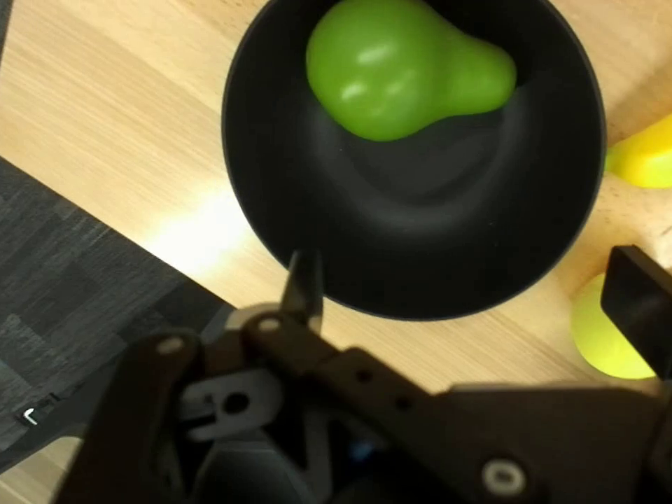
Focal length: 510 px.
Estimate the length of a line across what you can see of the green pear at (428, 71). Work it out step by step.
Physical size ~ 9.3 cm
Opposite edges: (306, 71), (516, 71)
Size in the image = 516 - 306 = 210 px
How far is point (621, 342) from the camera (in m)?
0.296
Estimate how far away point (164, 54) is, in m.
0.292
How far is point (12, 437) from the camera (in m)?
2.066
